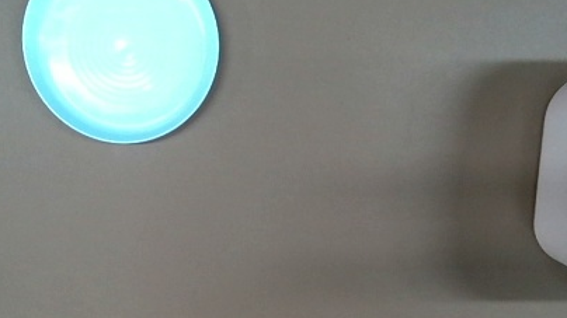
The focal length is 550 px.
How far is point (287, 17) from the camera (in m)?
0.534
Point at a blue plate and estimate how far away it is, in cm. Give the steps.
Location: (119, 31)
Opposite edges: (23, 42), (218, 42)
Apparent span = 218 - 23 = 195 px
Real span ≈ 18.4 cm
Distance = focal length × real span / apparent span = 550 × 18.4 / 195 = 51.9 cm
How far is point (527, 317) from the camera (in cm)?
60.9
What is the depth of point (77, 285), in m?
0.573
